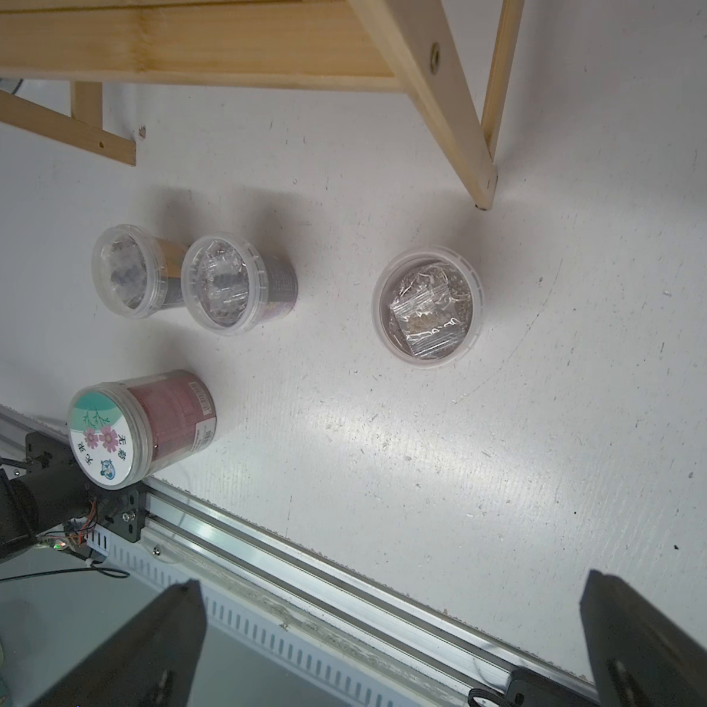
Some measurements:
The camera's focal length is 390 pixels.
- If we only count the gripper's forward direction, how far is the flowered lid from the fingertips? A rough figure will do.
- 201 mm
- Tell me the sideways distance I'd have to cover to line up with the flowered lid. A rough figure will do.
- left: 220 mm
